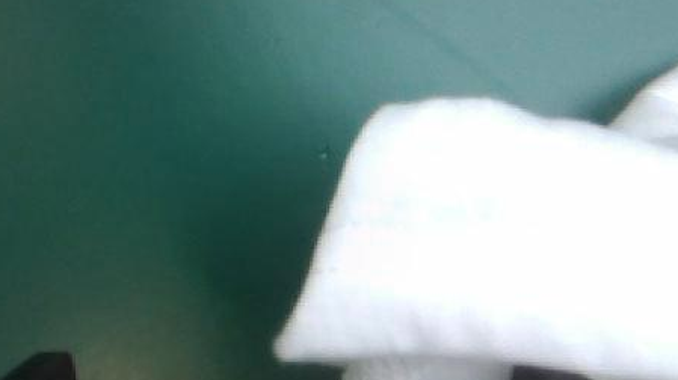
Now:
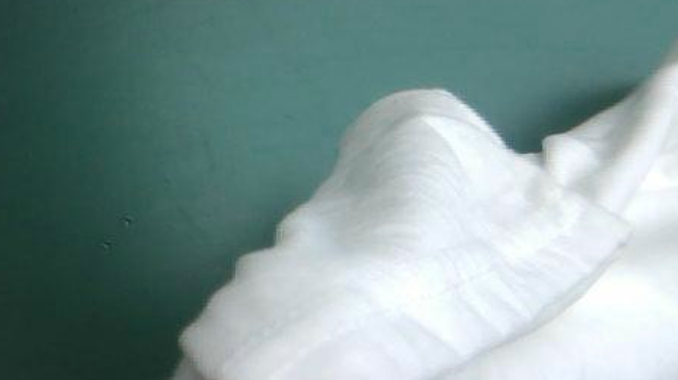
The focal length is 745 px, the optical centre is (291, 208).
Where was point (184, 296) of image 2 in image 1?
out of view
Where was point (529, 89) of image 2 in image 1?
out of view
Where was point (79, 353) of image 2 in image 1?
out of view
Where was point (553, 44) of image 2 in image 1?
out of view
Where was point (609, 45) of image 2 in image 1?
out of view
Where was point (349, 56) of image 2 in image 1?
out of view
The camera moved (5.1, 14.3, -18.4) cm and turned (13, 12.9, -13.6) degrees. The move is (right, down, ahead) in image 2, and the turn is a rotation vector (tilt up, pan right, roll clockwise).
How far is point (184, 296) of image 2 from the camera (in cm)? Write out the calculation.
Same point in image 1: out of view, so can't triangulate
Estimated depth: about 32.5 cm
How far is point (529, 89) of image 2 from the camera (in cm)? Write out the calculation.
Same point in image 1: out of view, so can't triangulate
Estimated depth: about 36.1 cm
